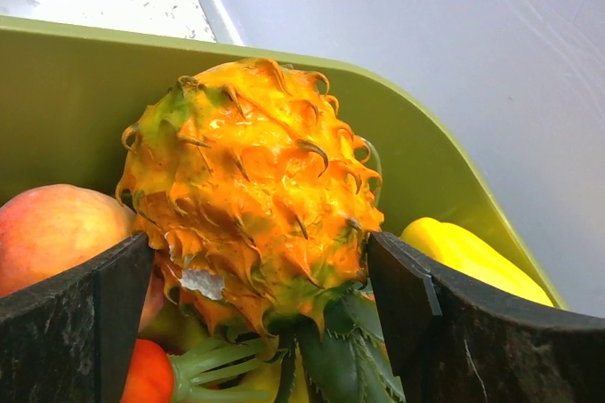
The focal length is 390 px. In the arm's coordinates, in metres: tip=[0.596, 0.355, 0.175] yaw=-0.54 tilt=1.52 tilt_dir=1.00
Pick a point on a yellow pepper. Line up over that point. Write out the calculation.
Yellow pepper: pixel (468, 256)
Spot straight below the gripper: (261, 239)
Error right in the picture ≈ 0.107 m
Error up in the picture ≈ 0.012 m (measured parallel to the ground, though from here the point appears below the landing spot)
Picture right, in the arm's axes = (cos(yaw), sin(yaw)) = (cos(-0.54), sin(-0.54)) = (0.858, -0.514)
Picture up, in the arm's axes = (-sin(yaw), cos(yaw)) = (0.514, 0.858)
Move = error right × picture right + error up × picture up = 0.107 × (0.858, -0.514) + 0.012 × (0.514, 0.858) = (0.098, -0.045) m
Target = tip + move = (0.596, 0.355) + (0.098, -0.045) = (0.694, 0.310) m
Length of the move = √(0.098² + (-0.045)²) = 0.108 m
Lined up to begin with (within 0.02 m)? 0.108 ≥ 0.02, so no
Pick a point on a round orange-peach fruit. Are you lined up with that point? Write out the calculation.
Round orange-peach fruit: pixel (50, 234)
Spot straight below the gripper: (261, 239)
Error right in the picture ≈ -0.071 m
Error up in the picture ≈ -0.002 m
Picture right, in the arm's axes = (cos(yaw), sin(yaw)) = (cos(-0.54), sin(-0.54)) = (0.858, -0.514)
Picture up, in the arm's axes = (-sin(yaw), cos(yaw)) = (0.514, 0.858)
Move = error right × picture right + error up × picture up = -0.071 × (0.858, -0.514) + (-0.002) × (0.514, 0.858) = (-0.062, 0.035) m
Target = tip + move = (0.596, 0.355) + (-0.062, 0.035) = (0.534, 0.390) m
Length of the move = √((-0.062)² + 0.035²) = 0.071 m
Lined up (within 0.02 m)? 0.071 ≥ 0.02, so no
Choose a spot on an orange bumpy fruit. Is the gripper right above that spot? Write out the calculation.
Orange bumpy fruit: pixel (250, 189)
Spot straight below the gripper: (261, 239)
Error right in the picture ≈ -0.020 m
Error up in the picture ≈ -0.004 m
Picture right, in the arm's axes = (cos(yaw), sin(yaw)) = (cos(-0.54), sin(-0.54)) = (0.858, -0.514)
Picture up, in the arm's axes = (-sin(yaw), cos(yaw)) = (0.514, 0.858)
Move = error right × picture right + error up × picture up = -0.020 × (0.858, -0.514) + (-0.004) × (0.514, 0.858) = (-0.019, 0.007) m
Target = tip + move = (0.596, 0.355) + (-0.019, 0.007) = (0.577, 0.362) m
Length of the move = √((-0.019)² + 0.007²) = 0.02025 m
Lined up (within 0.02 m)? 0.02025 ≥ 0.02, so no
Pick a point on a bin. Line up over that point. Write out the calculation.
Bin: pixel (5, 83)
Spot straight below the gripper: (261, 239)
Error right in the picture ≈ -0.104 m
Error up in the picture ≈ 0.046 m
Picture right, in the arm's axes = (cos(yaw), sin(yaw)) = (cos(-0.54), sin(-0.54)) = (0.858, -0.514)
Picture up, in the arm's axes = (-sin(yaw), cos(yaw)) = (0.514, 0.858)
Move = error right × picture right + error up × picture up = -0.104 × (0.858, -0.514) + 0.046 × (0.514, 0.858) = (-0.066, 0.093) m
Target = tip + move = (0.596, 0.355) + (-0.066, 0.093) = (0.530, 0.448) m
Length of the move = √((-0.066)² + 0.093²) = 0.114 m
Lined up to begin with (within 0.02 m)? 0.114 ≥ 0.02, so no
